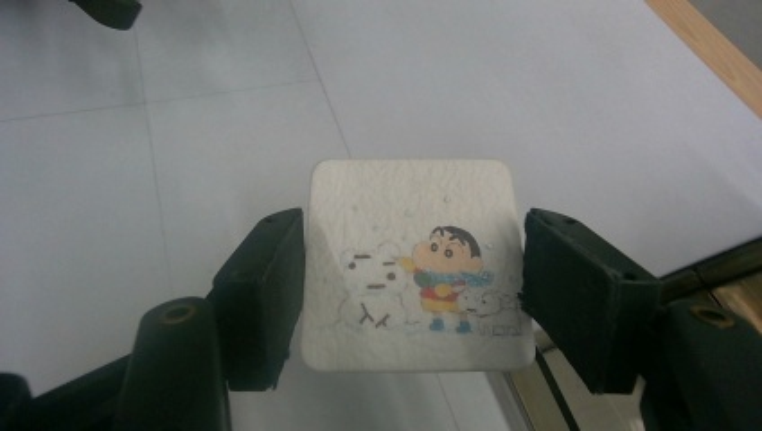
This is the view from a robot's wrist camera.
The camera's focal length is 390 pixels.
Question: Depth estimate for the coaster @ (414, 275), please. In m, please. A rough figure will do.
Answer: Around 0.09 meters

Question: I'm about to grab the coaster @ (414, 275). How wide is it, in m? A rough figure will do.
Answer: Around 0.05 meters

